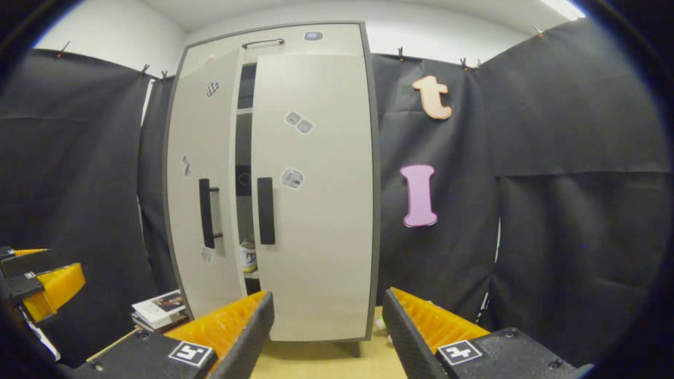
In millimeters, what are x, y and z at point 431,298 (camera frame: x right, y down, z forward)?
(495, 620, 1008)

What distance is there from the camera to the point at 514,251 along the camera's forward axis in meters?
0.823

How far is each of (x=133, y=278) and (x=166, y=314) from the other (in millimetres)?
589

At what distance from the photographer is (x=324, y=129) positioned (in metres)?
0.456

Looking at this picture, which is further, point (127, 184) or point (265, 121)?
point (127, 184)

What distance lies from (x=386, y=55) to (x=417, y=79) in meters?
0.222

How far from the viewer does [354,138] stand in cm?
47.1

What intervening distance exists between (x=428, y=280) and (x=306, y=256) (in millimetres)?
830

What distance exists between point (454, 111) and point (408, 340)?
118.9 centimetres

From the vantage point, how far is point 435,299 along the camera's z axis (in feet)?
3.307

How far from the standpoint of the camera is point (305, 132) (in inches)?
17.60

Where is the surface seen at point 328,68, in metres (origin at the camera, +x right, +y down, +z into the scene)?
(-0.014, -0.305, 0.454)

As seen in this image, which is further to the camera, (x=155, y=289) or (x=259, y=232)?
(x=155, y=289)

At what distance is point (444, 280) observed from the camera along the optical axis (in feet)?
3.303

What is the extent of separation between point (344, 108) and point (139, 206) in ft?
3.965

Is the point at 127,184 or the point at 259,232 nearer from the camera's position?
the point at 259,232

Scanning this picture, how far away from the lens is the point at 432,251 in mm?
1010

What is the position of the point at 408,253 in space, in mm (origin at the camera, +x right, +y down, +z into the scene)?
(333, 329, 1012)

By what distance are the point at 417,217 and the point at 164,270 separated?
1.356 m

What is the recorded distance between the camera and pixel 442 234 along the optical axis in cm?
100.8

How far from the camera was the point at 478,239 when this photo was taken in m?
0.988
